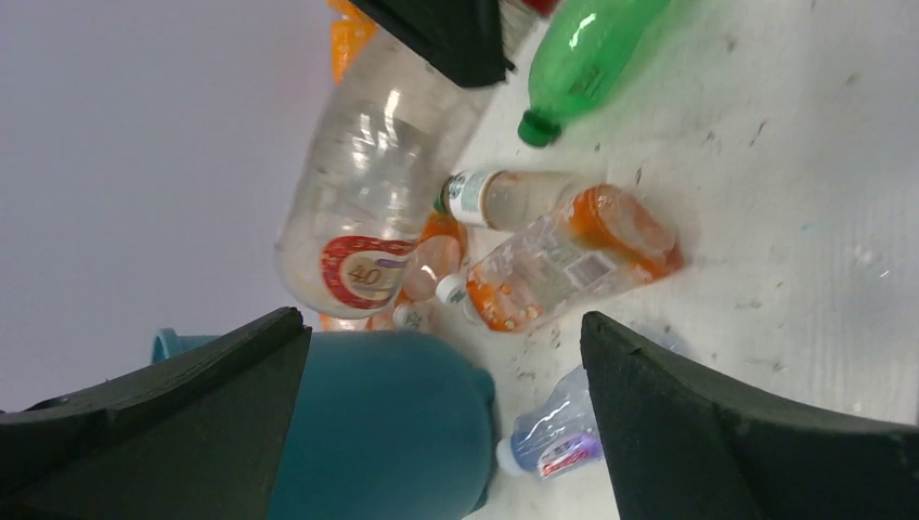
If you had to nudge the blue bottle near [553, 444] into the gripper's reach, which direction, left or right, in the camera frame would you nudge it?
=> Left
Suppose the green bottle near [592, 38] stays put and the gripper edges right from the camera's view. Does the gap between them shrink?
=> Yes
